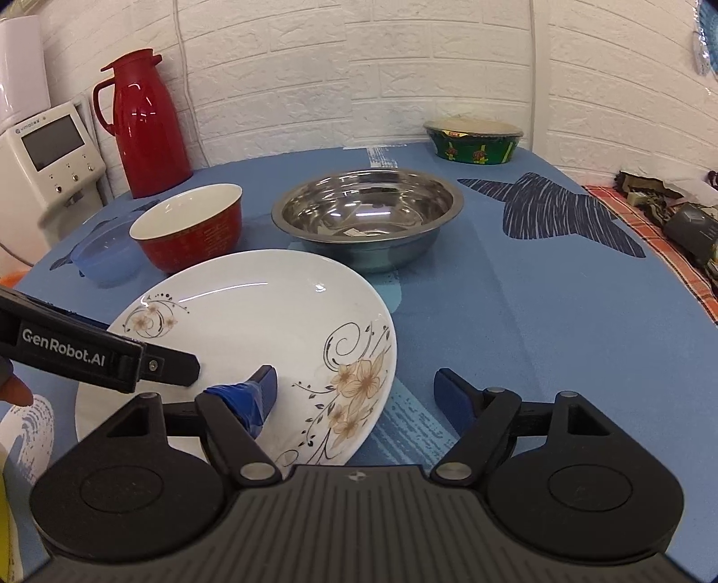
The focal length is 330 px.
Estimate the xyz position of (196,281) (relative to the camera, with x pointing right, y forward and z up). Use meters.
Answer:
(-0.114, 0.216, 0.007)

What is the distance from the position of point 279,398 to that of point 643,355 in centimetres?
22.3

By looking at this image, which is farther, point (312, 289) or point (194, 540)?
point (312, 289)

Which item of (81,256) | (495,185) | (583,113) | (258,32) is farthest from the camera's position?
(583,113)

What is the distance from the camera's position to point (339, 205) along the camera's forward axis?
0.289 m

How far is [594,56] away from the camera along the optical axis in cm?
41.5

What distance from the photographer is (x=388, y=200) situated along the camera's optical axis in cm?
28.5

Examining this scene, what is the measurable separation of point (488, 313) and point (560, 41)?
0.620m

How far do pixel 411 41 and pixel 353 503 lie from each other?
2.114 ft

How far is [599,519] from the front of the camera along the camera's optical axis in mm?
35

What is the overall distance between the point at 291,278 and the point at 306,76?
496 mm

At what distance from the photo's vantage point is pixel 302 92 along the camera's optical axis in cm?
53.7

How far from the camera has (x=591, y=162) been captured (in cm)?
56.1

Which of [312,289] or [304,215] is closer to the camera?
[312,289]

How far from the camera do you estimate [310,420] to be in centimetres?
14.7

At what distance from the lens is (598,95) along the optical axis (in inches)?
18.39

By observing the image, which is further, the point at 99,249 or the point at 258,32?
the point at 258,32

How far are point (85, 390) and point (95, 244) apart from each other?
245 millimetres

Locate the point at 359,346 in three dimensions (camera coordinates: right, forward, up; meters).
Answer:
(0.000, 0.170, -0.028)

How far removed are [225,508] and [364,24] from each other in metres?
0.653

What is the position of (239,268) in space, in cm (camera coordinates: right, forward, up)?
(-8.2, 22.0, 1.7)

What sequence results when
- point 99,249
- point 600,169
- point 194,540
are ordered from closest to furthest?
1. point 194,540
2. point 99,249
3. point 600,169

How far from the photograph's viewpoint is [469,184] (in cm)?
38.5
